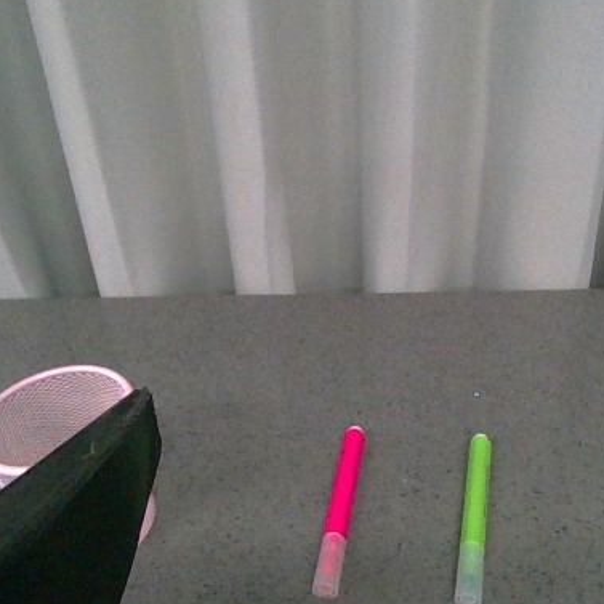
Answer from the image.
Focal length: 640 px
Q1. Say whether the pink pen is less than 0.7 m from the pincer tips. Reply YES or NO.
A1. YES

